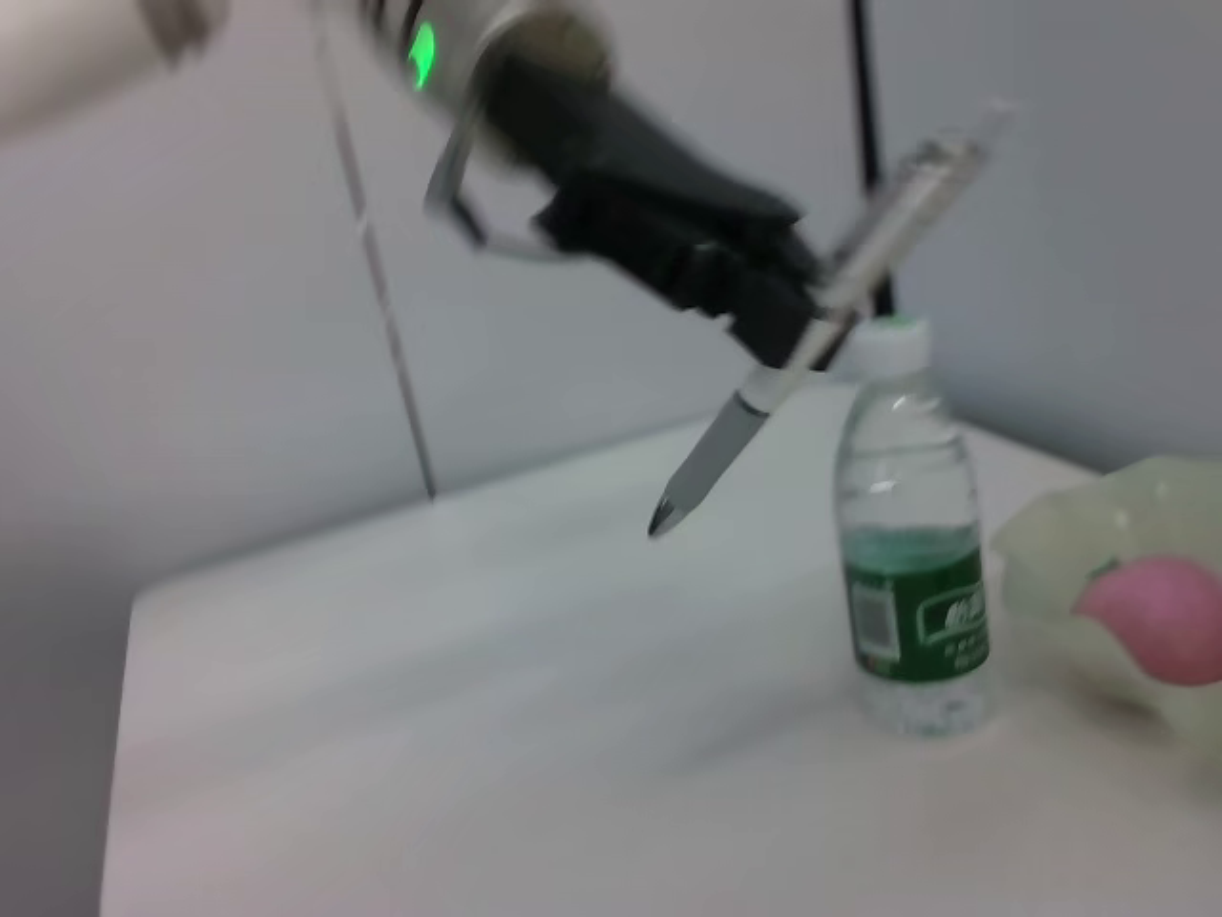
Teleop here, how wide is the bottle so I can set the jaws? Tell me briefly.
About 2.2 inches across.
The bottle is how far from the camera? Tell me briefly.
Around 18.4 inches.
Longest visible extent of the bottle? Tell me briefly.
About 7.2 inches, I think.
